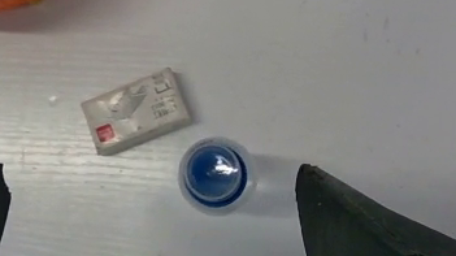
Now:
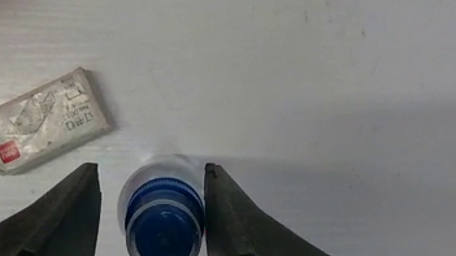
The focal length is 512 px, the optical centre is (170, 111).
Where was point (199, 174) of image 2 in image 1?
[264, 166]
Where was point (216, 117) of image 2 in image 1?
[281, 118]
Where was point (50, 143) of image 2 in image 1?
[139, 128]
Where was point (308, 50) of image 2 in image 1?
[366, 64]
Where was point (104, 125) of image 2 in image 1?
[186, 116]
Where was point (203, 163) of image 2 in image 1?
[268, 156]
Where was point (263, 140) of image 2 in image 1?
[322, 141]
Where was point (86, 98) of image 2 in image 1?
[172, 92]
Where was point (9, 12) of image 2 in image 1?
[112, 21]
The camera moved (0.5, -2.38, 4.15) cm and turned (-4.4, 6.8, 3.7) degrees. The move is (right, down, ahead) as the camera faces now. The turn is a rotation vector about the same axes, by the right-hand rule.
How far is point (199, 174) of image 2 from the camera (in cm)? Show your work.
In image 1: (264, 166)
Lens distortion: small
Without the rotation = (264, 166) rotated by (4.4, -6.8, -3.7) degrees = (204, 122)
Disparity in y = 122 - 174 = -52 px
Pixels from centre = 122 - 111 = 11 px
Depth = (focal length · move down - pixels from centre · move ahead) / disparity = (512 · (-2.38) - 11 · 4.15) / (-52) = (-1218.56 - 45.65) / (-52) = -1264.21 / (-52) = 24.3 cm
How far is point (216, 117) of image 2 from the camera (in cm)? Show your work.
In image 1: (281, 118)
Lens distortion: small
Without the rotation = (281, 118) rotated by (4.4, -6.8, -3.7) degrees = (218, 74)
Disparity in y = 74 - 117 = -43 px
Pixels from centre = 74 - 111 = -37 px
Depth = (focal length · move down - pixels from centre · move ahead) / disparity = (512 · (-2.38) - (-37) · 4.15) / (-43) = (-1218.56 - (-153.55)) / (-43) = -1065.01 / (-43) = 24.8 cm
